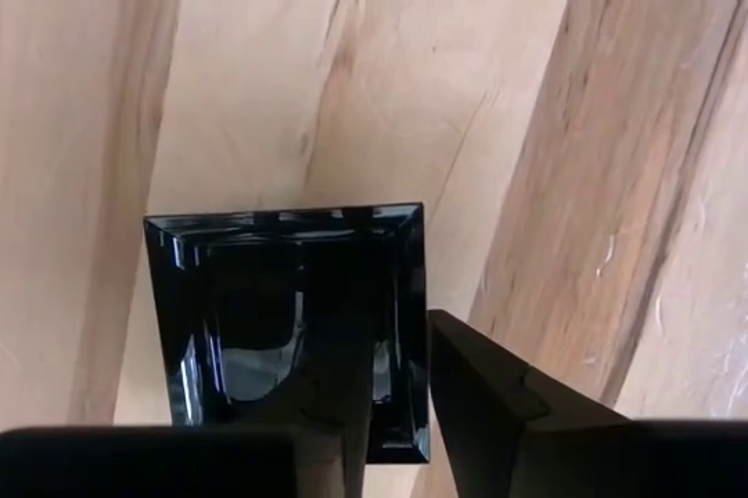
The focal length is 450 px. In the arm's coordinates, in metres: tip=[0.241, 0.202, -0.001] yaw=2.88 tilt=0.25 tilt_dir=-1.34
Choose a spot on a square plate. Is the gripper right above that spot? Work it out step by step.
Square plate: at (291, 325)
Going straight down, the gripper lands at: (404, 325)
Error right in the picture ≈ -0.026 m
Error up in the picture ≈ 0.000 m
Picture right, in the arm's axes = (cos(yaw), sin(yaw)) = (cos(2.88), sin(2.88)) = (-0.966, 0.259)
Picture up, in the arm's axes = (-sin(yaw), cos(yaw)) = (-0.259, -0.966)
Move = error right × picture right + error up × picture up = -0.026 × (-0.966, 0.259) + 0.000 × (-0.259, -0.966) = (0.025, -0.007) m
New position = tip + move = (0.241, 0.202) + (0.025, -0.007) = (0.266, 0.195) m
Length of the move = √(0.025² + (-0.007)²) = 0.026 m
Lined up (within 0.02 m)? 0.026 ≥ 0.02, so no
